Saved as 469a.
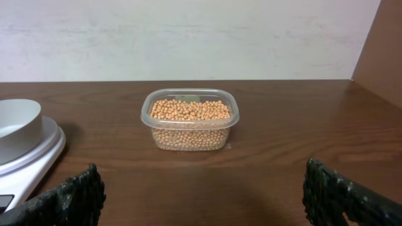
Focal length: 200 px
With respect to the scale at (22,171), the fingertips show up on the right side of the frame.
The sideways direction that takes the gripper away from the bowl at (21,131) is right.
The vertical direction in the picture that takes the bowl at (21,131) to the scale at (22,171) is down.
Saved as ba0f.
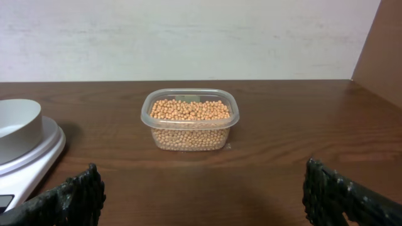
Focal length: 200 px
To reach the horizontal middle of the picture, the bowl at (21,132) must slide right.
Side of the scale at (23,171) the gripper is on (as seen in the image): right
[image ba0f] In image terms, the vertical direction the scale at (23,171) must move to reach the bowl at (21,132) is up.
